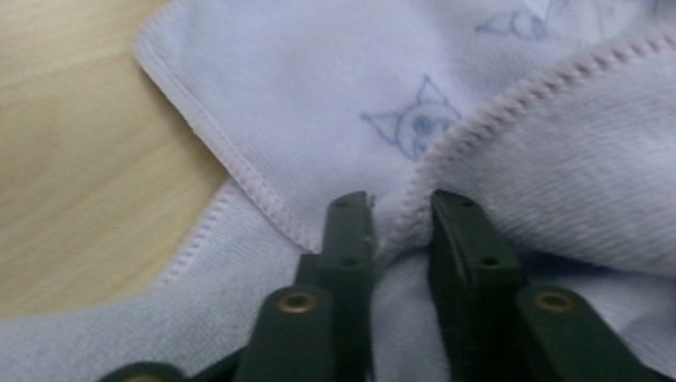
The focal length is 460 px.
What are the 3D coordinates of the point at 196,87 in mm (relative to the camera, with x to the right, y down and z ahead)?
(-46, -33, 150)

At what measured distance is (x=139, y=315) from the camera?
9.1 cm

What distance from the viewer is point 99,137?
15.1 centimetres

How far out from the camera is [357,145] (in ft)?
0.459

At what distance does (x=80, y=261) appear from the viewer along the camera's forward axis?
128 millimetres

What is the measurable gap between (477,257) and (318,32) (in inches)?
4.93

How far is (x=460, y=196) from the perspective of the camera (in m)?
0.099

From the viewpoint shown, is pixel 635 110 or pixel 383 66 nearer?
pixel 635 110

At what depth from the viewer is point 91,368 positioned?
82 millimetres

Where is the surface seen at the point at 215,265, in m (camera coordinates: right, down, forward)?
(-0.031, 0.019, 0.118)

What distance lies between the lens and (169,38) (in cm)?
16.6

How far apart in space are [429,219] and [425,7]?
12.0 centimetres

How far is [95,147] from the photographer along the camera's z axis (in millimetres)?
149

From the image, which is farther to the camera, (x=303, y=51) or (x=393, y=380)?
(x=303, y=51)

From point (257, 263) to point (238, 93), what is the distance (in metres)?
0.066

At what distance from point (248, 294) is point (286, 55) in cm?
10.0

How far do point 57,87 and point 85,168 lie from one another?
0.036m

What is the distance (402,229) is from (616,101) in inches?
1.90

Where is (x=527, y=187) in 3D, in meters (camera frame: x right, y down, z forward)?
(0.039, -0.001, 0.091)

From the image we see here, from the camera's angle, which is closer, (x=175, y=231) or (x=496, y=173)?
(x=496, y=173)

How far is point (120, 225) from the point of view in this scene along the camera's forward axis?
0.448 feet
